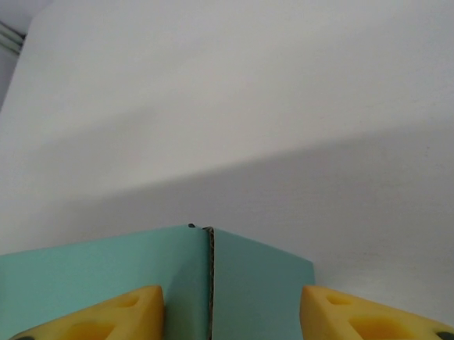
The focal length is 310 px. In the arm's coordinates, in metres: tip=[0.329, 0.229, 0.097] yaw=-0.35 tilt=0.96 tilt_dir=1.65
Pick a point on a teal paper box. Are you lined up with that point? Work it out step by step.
Teal paper box: at (232, 287)
Spot straight below the gripper: (233, 302)
Gap right in the image: about -0.002 m
Gap up in the image: about 0.005 m
Image right, in the arm's axes = (cos(yaw), sin(yaw)) = (cos(-0.35), sin(-0.35)) = (0.939, -0.343)
Image up, in the arm's axes = (-sin(yaw), cos(yaw)) = (0.343, 0.939)
Move = gap right * image right + gap up * image up = -0.002 * (0.939, -0.343) + 0.005 * (0.343, 0.939) = (0.000, 0.005) m
New position = tip + move = (0.329, 0.229) + (0.000, 0.005) = (0.329, 0.234) m
Distance to move = sqrt(0.000^2 + 0.005^2) = 0.005 m
Lined up (within 0.02 m)? 0.005 < 0.02, so yes
